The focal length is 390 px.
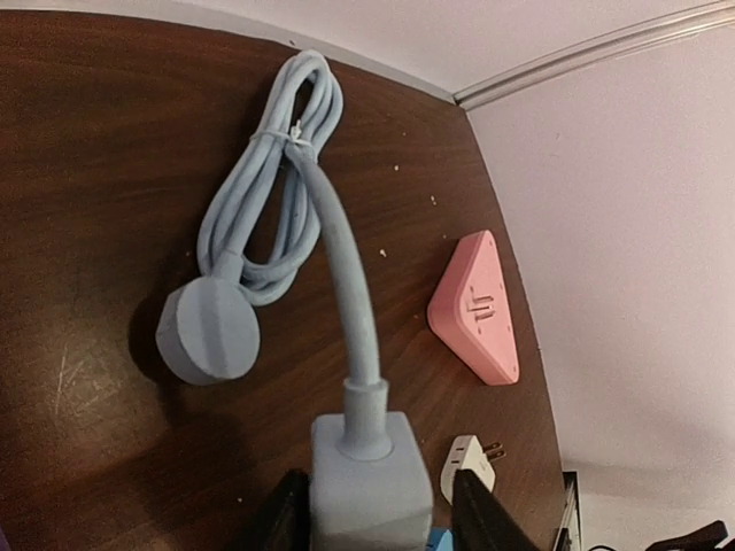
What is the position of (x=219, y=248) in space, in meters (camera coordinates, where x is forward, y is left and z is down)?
(0.145, 0.063, -0.015)

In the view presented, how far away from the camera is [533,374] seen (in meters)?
0.50

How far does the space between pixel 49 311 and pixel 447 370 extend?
10.87 inches

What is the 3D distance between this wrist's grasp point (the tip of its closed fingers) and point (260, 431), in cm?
8.9

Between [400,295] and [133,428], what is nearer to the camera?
[133,428]

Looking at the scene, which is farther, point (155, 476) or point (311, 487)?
point (155, 476)

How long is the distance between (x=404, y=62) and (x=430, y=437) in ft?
1.26

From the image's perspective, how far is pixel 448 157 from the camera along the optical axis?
0.41 meters

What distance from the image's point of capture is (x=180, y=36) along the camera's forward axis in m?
0.16

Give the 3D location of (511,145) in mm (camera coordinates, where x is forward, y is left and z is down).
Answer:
(551, -208, -221)

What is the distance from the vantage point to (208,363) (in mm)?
118

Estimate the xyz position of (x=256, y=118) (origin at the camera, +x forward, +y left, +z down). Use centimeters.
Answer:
(19.8, 6.9, -9.5)

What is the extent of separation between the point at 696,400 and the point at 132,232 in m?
0.74

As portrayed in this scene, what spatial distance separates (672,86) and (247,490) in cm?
66.4

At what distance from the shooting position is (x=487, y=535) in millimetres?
62

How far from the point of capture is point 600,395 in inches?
22.02

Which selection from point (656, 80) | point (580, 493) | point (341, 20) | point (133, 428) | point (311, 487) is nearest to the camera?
point (311, 487)

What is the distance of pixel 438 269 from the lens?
0.33 metres

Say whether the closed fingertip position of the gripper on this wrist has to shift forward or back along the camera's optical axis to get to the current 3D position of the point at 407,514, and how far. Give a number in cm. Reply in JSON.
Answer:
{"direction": "back", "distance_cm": 1.7}

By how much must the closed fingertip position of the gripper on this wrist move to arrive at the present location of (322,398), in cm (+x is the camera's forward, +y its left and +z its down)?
(10.3, 3.0, 0.6)

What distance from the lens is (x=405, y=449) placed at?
0.292ft

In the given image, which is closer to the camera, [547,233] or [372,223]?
[372,223]

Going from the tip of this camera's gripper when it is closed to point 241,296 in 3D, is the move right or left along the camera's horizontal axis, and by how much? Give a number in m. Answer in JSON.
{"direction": "left", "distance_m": 0.051}

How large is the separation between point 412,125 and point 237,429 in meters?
0.32

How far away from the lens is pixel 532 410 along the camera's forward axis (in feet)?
1.56

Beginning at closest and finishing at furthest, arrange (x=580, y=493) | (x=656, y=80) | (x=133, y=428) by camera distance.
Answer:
(x=133, y=428) → (x=656, y=80) → (x=580, y=493)

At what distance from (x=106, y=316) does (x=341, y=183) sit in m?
0.17
